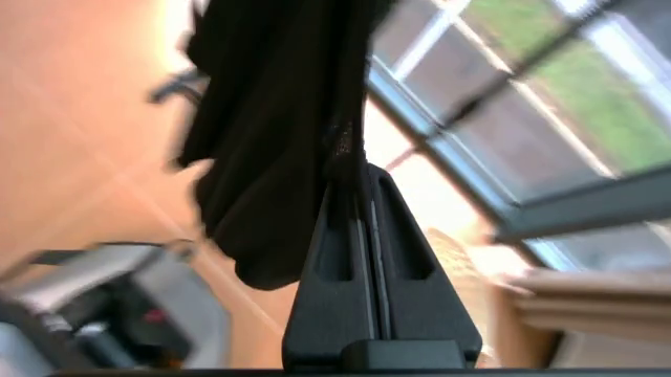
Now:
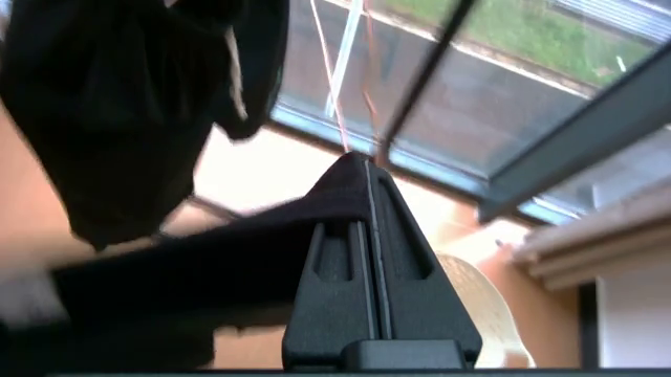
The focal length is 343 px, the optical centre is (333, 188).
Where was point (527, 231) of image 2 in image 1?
[528, 266]
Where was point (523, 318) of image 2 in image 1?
[493, 339]
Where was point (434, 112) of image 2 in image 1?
[500, 121]
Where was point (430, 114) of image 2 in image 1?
[495, 122]
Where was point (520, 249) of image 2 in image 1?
[516, 279]
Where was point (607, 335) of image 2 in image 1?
out of view
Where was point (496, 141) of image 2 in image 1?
[542, 173]
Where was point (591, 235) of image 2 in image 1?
[593, 289]
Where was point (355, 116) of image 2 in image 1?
[425, 96]
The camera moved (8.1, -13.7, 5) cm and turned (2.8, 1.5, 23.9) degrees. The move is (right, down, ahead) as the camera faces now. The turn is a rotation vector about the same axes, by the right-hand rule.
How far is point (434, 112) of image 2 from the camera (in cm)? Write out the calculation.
In image 1: (500, 121)
Lens distortion: small
Without the rotation = (500, 121) rotated by (-2.8, -1.5, -23.9) degrees = (450, 80)
Disparity in y = 80 - 112 = -32 px
Pixels from centre = 80 - 188 = -108 px
Depth = (focal length * move down - pixels from centre * move ahead) / disparity = (343 * (-13.7) - (-108) * 5) / (-32) = (-4699.1 - (-540)) / (-32) = -4159.1 / (-32) = 130.0 cm
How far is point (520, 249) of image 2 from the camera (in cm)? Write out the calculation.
In image 1: (516, 279)
Lens distortion: small
Without the rotation = (516, 279) rotated by (-2.8, -1.5, -23.9) degrees = (531, 215)
Disparity in y = 215 - 249 = -34 px
Pixels from centre = 215 - 188 = 27 px
Depth = (focal length * move down - pixels from centre * move ahead) / disparity = (343 * (-13.7) - 27 * 5) / (-34) = (-4699.1 - 135) / (-34) = -4834.1 / (-34) = 142.2 cm
